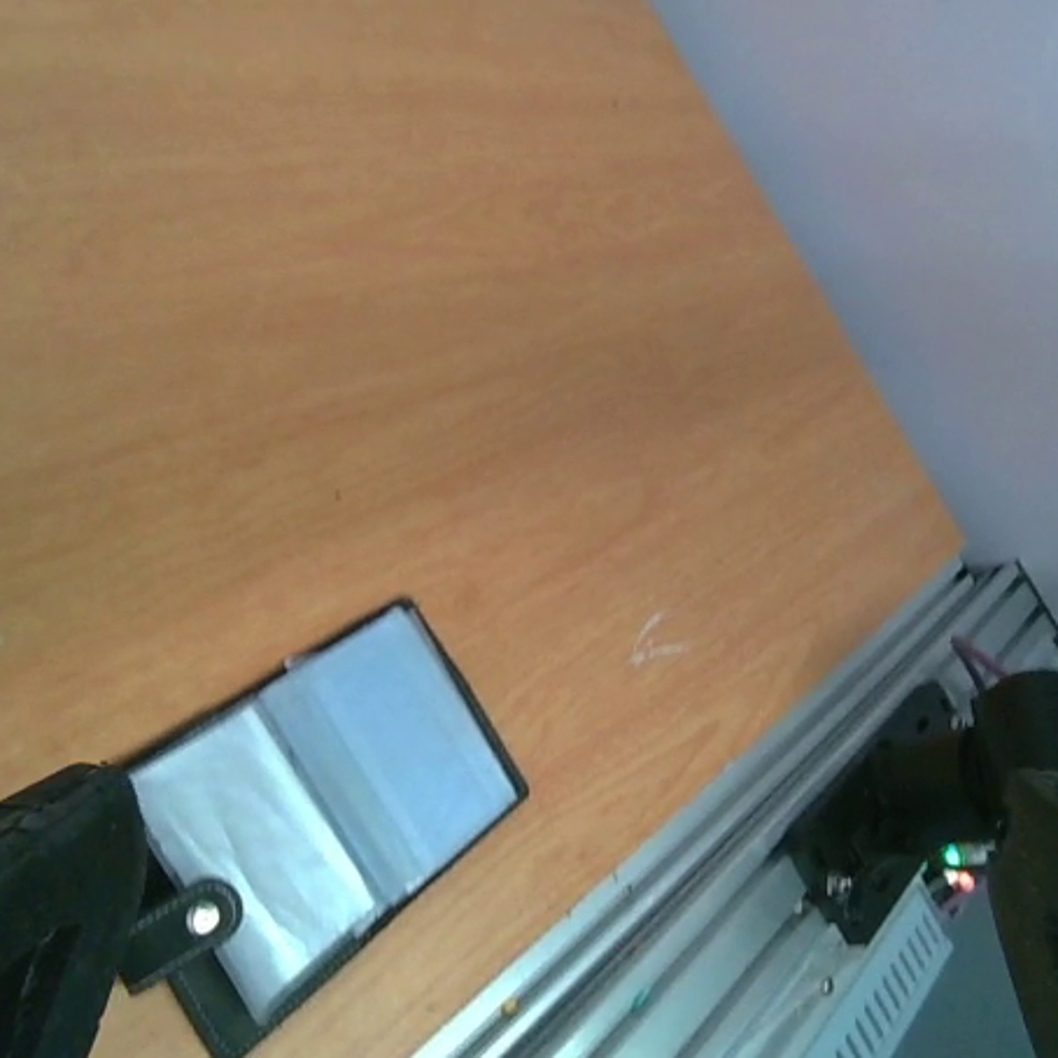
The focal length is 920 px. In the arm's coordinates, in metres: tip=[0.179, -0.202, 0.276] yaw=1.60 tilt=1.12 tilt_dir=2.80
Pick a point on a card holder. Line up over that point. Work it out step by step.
Card holder: at (311, 805)
Spot straight below the gripper: (57, 961)
Offset right in the image ~ 0.071 m
Offset up in the image ~ 0.056 m
Image right, in the arm's axes = (cos(yaw), sin(yaw)) = (cos(1.60), sin(1.60)) = (-0.029, 1.000)
Image up, in the arm's axes = (-sin(yaw), cos(yaw)) = (-1.000, -0.029)
Move = offset right * image right + offset up * image up = 0.071 * (-0.029, 1.000) + 0.056 * (-1.000, -0.029) = (-0.058, 0.069) m
New position = tip + move = (0.179, -0.202) + (-0.058, 0.069) = (0.121, -0.133) m
Length of the move = sqrt((-0.058)**2 + 0.069**2) = 0.090 m
Lined up to begin with (within 0.02 m)? 0.090 >= 0.02, so no
